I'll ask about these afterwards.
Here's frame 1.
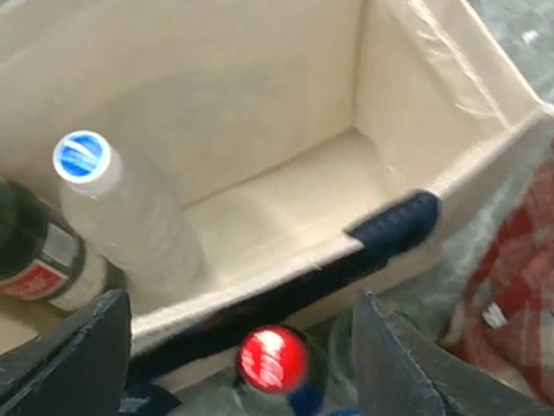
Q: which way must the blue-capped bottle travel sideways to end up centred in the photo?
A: Right
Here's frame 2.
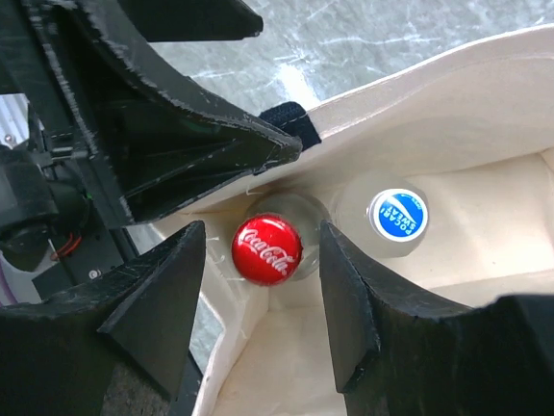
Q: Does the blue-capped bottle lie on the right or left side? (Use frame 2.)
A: Right
